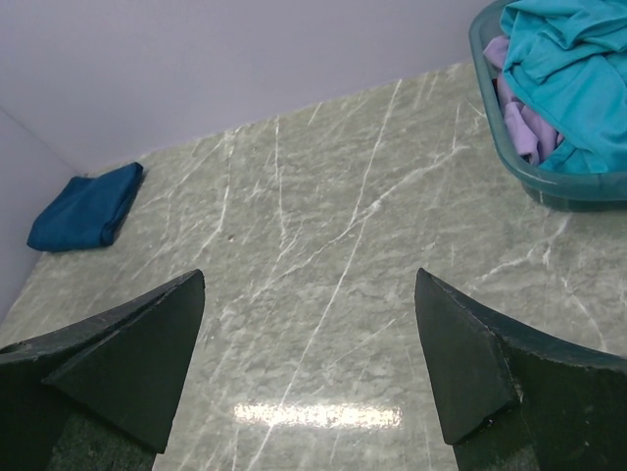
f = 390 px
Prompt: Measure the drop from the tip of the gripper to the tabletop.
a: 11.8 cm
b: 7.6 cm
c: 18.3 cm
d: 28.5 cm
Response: d

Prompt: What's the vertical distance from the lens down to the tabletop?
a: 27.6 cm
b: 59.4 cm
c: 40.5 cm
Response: c

